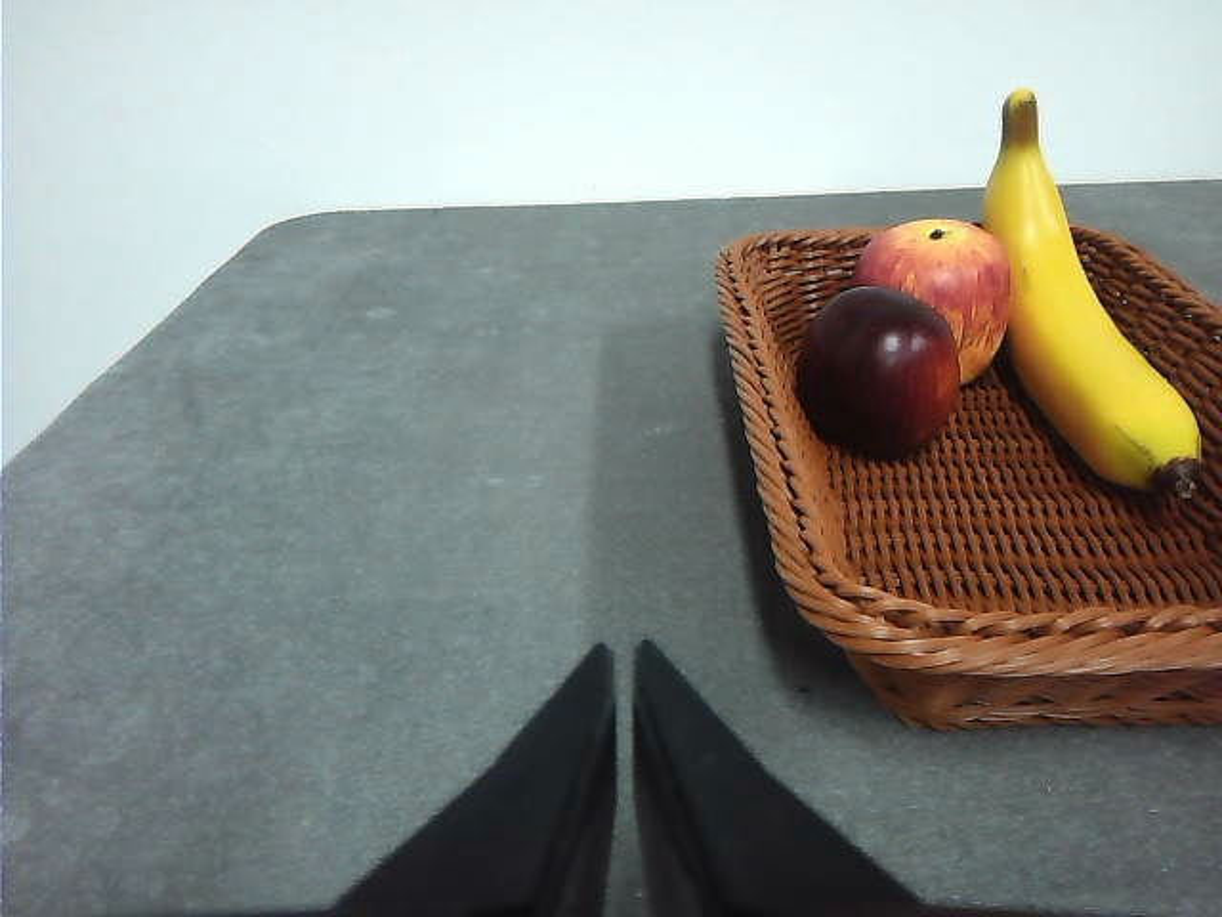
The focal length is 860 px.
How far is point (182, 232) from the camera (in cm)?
72.6
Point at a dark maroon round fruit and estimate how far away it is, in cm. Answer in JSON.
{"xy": [879, 369], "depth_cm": 32.5}
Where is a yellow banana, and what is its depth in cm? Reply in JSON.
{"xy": [1070, 325], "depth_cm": 35.2}
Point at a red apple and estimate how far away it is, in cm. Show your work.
Position in the image: (936, 287)
Edges: (894, 227), (1003, 334)
Size in the image = sqrt((1003 - 894)**2 + (334 - 227)**2) = 153 px
Actual size ~ 6.6 cm
Depth = focal length * actual size / size in the image = 860 * 6.6 / 153 = 37.1 cm
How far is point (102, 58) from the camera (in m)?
0.66
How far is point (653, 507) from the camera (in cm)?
34.9
